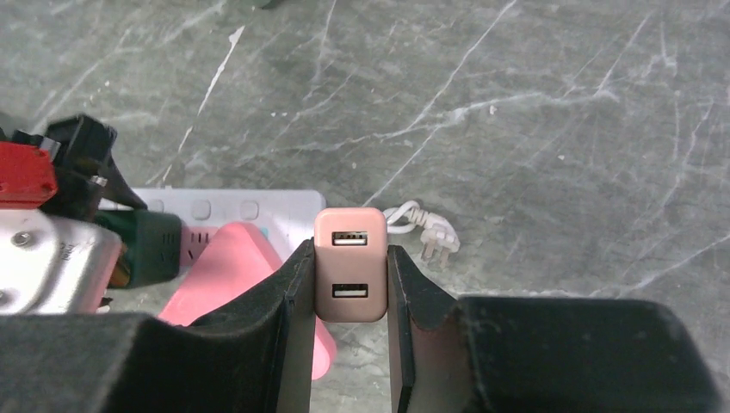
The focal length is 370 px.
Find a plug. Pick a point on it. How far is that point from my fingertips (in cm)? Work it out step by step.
Where the fingertips would meet: pixel (357, 251), depth: about 14.9 cm
Plug: pixel (350, 228), depth: about 13.1 cm
Forward = object depth - fingertip depth = 13.1 - 14.9 = -1.8 cm
Right of the fingertips: about -0.2 cm
Down from the fingertips: about -1.0 cm
Total distance = sqrt(forward^2 + right^2 + down^2) = sqrt((-1.8)^2 + (-0.2)^2 + (-1.0)^2) = 2.1 cm
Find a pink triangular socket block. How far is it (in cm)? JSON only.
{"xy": [239, 260], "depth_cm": 28.1}
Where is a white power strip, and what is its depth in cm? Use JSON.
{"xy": [282, 210], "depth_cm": 31.6}
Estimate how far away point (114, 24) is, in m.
0.379
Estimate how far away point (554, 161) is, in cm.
34.4
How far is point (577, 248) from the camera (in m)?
0.333
